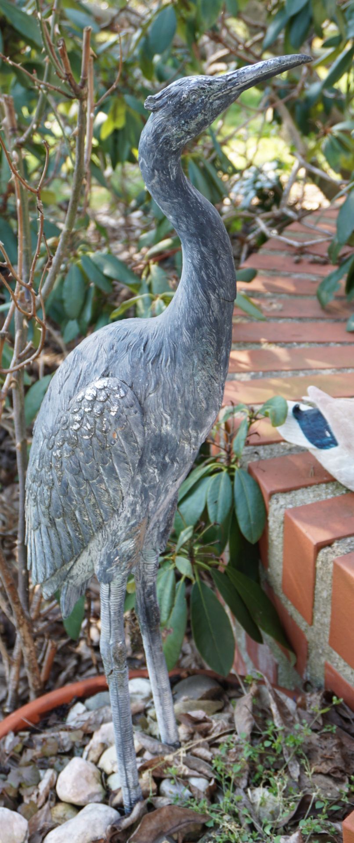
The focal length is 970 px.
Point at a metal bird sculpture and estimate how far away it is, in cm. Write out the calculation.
Pixel: (137, 414)
Endpoints: (127, 808), (203, 80)
Size in pixels = sqrt((203 - 127)^2 + (808 - 80)^2) = 732 px
Physical size ≈ 76.0 cm
Depth = focal length * physical size / size in pixels = 970 * 76.0 / 732 = 100.7 cm
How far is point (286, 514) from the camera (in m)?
1.288
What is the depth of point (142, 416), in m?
0.989
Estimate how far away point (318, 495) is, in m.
1.328
